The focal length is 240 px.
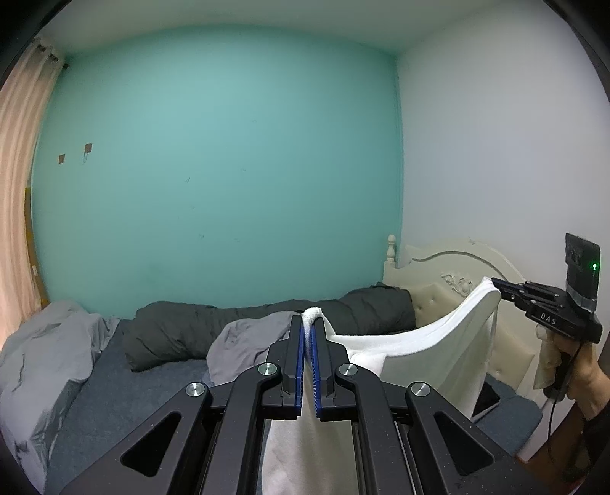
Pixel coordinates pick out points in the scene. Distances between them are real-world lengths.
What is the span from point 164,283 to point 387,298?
1.289 metres

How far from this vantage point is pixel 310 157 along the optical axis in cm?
121.0

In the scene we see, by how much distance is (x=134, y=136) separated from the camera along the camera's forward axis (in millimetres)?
838

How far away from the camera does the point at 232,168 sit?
1090 millimetres

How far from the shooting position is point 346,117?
1.185m

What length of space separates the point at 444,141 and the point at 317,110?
0.721m

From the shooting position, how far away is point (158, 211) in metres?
0.990

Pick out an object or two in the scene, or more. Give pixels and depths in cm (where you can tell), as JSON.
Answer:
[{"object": "rolled dark grey duvet", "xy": [181, 332], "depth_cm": 101.1}, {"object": "white garment", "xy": [427, 354]}, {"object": "blue sheet", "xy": [114, 392]}]

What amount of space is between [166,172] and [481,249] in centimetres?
159.2

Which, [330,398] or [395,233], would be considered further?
[395,233]

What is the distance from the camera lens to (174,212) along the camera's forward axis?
1.023m

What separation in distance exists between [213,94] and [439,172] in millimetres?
1282

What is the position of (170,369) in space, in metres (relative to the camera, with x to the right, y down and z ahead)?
(-0.671, 0.552, 0.943)

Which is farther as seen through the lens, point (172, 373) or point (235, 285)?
point (235, 285)

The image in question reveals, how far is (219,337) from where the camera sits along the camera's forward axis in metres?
1.023

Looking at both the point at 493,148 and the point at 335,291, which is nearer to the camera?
the point at 493,148

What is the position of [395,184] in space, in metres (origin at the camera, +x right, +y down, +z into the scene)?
(0.591, -0.489, 1.413)

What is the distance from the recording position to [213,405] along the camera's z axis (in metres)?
0.065
